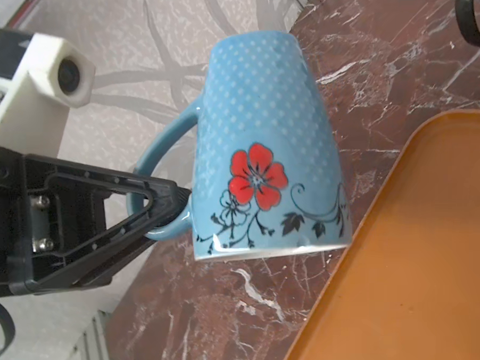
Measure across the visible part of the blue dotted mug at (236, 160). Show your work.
True size ≈ 10.6 cm
Edge pixels: (218, 43), (252, 257)
Apparent size = √((252 - 218)² + (257 - 43)²) = 217 px
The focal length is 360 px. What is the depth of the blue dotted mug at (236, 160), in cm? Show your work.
Depth = focal length · true size / apparent size = 360 · 10.6 / 217 = 17.6 cm
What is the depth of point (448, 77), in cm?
35.7
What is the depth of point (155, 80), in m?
0.656
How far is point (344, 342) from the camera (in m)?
0.293
